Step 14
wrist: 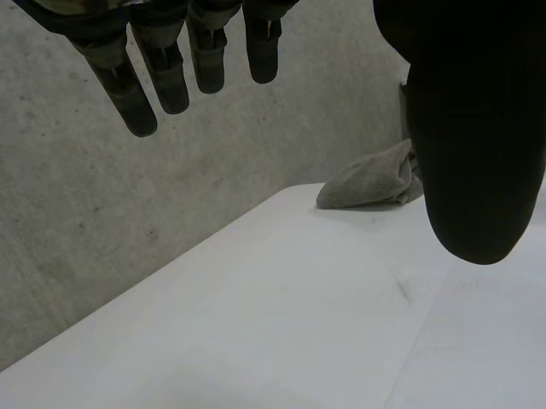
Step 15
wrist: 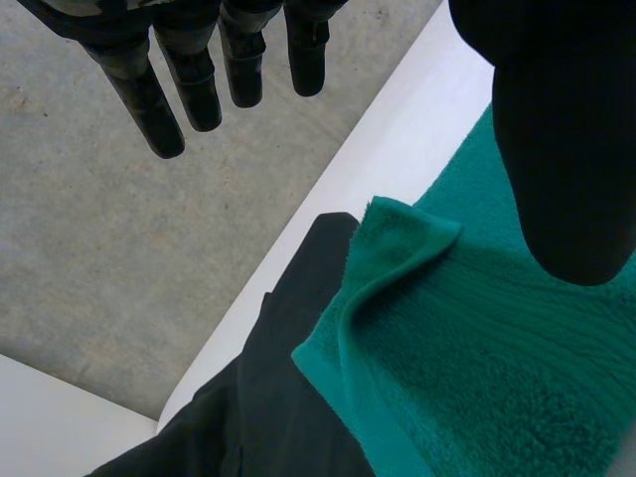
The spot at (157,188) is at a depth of 0.595 m.
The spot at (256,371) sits 0.273 m from the camera.
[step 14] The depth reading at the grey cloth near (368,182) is 0.600 m.
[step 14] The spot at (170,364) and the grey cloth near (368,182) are 0.425 m apart.
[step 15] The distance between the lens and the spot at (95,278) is 0.587 m.
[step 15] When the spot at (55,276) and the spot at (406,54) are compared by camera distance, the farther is the spot at (406,54).
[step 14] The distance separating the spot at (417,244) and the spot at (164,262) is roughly 0.505 m.
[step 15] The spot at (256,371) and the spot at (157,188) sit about 0.418 m from each other.
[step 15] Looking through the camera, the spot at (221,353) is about 0.558 m away.
